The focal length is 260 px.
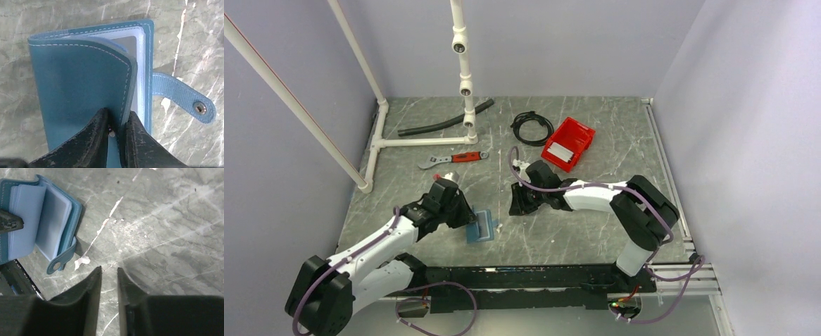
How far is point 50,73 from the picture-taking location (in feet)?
0.477

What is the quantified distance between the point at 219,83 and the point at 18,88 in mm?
179

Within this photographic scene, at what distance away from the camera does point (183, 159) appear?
263 millimetres

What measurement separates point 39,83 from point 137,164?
0.098m

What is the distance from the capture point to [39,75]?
5.99 inches

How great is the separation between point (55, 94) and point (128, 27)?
0.069m

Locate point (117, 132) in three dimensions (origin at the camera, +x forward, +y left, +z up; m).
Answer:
(0.131, -0.003, -0.024)

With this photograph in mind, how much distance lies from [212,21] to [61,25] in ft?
0.412

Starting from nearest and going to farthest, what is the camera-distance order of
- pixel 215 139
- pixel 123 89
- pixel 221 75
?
pixel 123 89
pixel 221 75
pixel 215 139

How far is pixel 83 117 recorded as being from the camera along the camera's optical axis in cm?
14.2

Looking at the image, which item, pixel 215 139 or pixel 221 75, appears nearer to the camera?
pixel 221 75

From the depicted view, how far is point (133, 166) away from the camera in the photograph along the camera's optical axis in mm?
73

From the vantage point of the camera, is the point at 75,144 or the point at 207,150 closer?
the point at 75,144

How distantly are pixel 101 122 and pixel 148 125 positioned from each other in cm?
10.9

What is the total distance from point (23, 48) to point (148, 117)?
0.370 feet

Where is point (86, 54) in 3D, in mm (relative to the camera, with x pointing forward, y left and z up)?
(131, 12, 15)

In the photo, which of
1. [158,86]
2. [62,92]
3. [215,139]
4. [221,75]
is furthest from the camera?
[215,139]

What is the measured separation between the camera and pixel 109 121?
133 millimetres

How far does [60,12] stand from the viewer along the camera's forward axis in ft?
0.508

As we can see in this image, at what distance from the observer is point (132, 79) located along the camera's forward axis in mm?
122

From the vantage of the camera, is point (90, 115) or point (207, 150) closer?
point (90, 115)

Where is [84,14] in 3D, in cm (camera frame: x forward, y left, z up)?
(16.2, 1.6, 4.2)

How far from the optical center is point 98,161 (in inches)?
3.66
